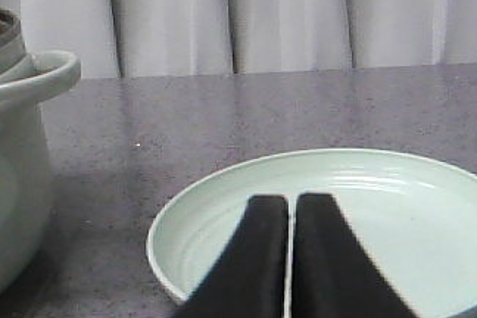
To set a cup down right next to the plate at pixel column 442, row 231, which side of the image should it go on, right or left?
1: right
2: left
1: right
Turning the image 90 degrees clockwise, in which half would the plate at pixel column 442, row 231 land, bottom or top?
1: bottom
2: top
1: bottom
